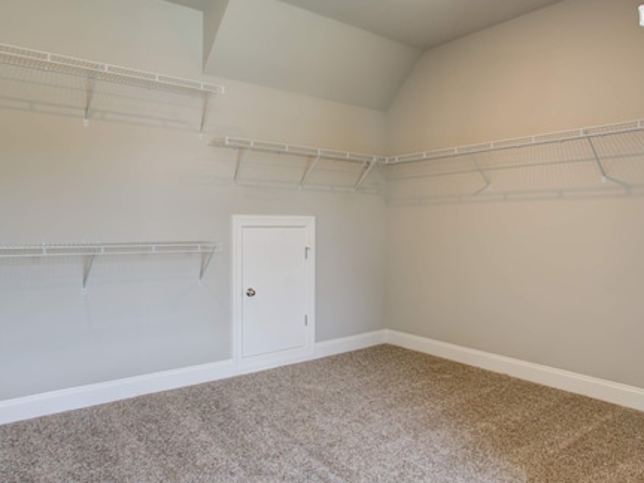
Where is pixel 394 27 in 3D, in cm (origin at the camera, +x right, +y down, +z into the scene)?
(63, -189, 387)

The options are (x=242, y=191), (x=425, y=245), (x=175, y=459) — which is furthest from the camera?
(x=425, y=245)

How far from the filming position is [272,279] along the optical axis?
13.3 feet

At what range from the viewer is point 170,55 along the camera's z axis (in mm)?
3378

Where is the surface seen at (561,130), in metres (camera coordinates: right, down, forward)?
(1.85, -0.87, 3.51)

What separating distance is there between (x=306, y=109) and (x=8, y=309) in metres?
2.89

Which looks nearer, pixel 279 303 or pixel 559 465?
pixel 559 465

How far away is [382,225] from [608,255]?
2143mm

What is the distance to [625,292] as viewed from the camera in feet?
10.6

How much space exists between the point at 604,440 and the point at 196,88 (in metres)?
3.54

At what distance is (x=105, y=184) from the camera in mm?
3117

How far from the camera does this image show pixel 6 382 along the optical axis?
281 centimetres

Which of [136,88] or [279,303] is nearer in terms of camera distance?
[136,88]

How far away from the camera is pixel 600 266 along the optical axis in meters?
3.36

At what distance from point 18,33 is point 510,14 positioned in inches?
144

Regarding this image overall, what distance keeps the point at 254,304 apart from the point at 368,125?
225cm

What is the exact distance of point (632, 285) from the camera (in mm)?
3202

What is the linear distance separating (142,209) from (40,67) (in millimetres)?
1132

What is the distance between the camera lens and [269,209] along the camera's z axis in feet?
13.1

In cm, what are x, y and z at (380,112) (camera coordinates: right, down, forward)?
(63, -141, 485)

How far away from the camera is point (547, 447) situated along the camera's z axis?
8.71 feet

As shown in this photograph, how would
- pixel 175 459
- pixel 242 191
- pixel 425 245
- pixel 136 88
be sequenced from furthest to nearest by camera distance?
1. pixel 425 245
2. pixel 242 191
3. pixel 136 88
4. pixel 175 459

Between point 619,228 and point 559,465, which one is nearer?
point 559,465
